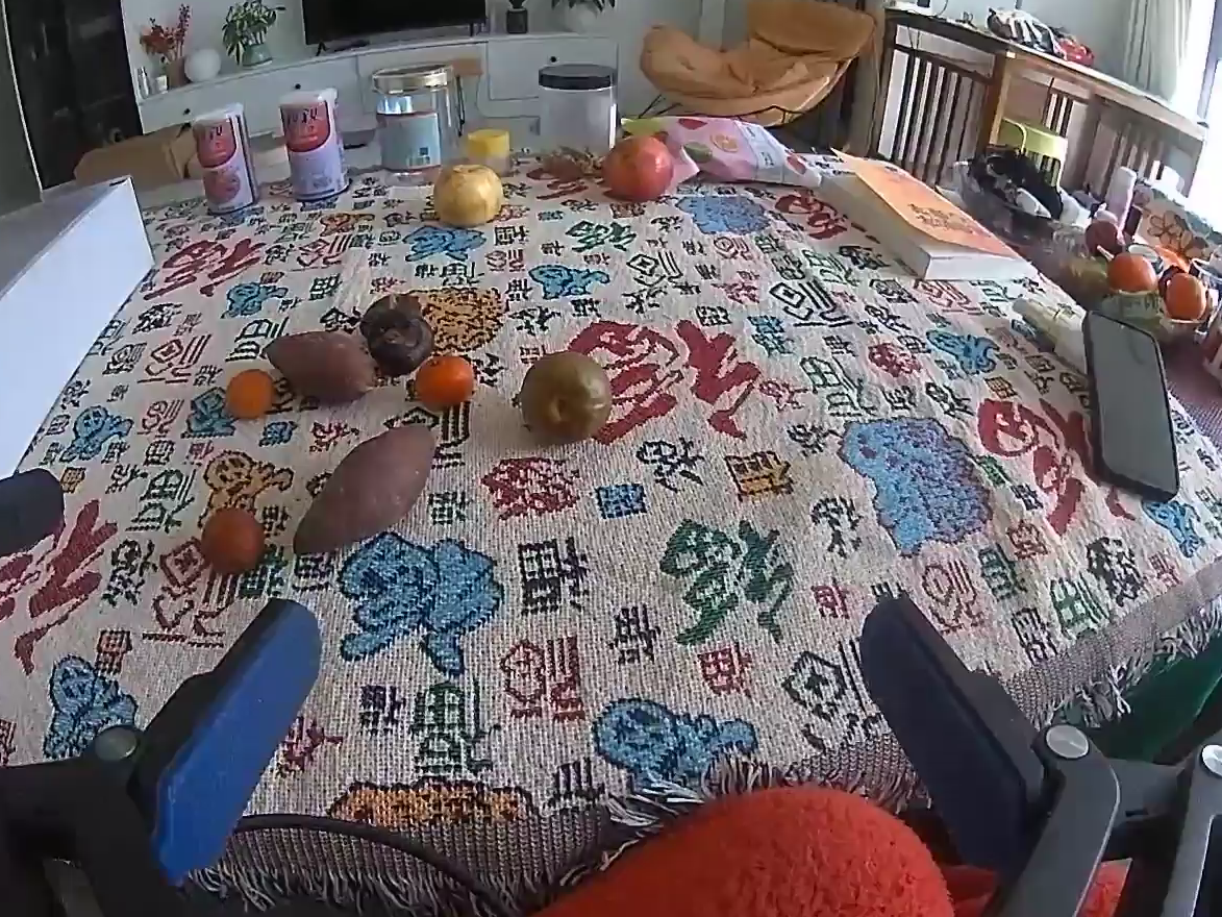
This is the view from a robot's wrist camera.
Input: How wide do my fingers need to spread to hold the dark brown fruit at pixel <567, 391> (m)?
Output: Looks like 0.047 metres.
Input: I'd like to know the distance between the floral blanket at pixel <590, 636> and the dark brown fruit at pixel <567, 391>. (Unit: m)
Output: approx 0.123 metres
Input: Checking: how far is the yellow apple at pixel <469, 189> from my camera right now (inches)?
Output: Close to 20.9 inches.
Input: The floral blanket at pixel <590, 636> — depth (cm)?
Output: Roughly 25.4 centimetres from the viewpoint.
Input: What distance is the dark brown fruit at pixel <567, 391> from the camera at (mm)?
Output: 320 millimetres from the camera.
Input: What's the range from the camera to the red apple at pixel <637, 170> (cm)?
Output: Approximately 57.6 centimetres.
